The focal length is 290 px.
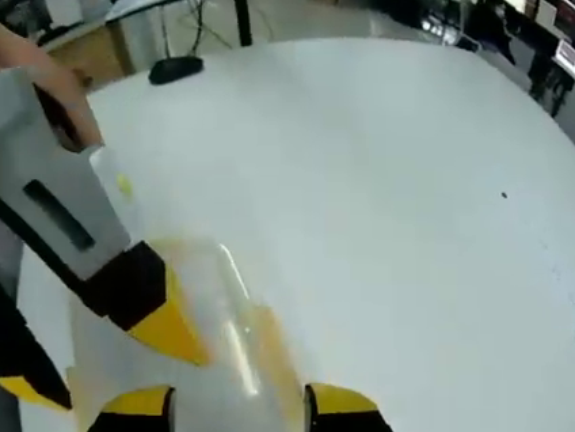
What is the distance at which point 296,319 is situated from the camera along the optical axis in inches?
8.16

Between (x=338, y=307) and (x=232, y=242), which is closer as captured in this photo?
(x=338, y=307)

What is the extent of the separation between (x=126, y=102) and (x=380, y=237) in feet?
1.42

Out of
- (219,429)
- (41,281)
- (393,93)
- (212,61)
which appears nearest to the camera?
(219,429)

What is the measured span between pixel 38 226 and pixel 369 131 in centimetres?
36.2

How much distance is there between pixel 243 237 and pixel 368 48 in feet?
1.85

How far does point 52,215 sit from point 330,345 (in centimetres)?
19.4

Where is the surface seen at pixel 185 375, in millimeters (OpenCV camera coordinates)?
(-71, 115, 175)

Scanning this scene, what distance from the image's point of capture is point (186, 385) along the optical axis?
0.17 metres

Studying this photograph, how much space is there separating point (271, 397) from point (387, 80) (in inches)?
19.85

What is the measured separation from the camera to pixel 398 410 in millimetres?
167

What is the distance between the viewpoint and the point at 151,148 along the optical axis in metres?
0.32

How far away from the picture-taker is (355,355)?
0.19 meters

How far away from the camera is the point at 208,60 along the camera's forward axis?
48.8cm

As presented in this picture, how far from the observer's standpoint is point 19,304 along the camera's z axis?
190 millimetres

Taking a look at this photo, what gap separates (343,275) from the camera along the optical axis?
23.2 centimetres

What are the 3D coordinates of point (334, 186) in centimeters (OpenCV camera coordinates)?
(4.8, -3.0, 28.9)

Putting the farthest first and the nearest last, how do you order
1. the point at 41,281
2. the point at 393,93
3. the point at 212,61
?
the point at 212,61, the point at 393,93, the point at 41,281

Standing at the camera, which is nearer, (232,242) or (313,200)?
(232,242)

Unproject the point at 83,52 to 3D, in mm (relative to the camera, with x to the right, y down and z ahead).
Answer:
(-1201, -1101, 1254)

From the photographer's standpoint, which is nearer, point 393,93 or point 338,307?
point 338,307

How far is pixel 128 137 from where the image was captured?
33.9 centimetres

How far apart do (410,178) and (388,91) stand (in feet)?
0.68
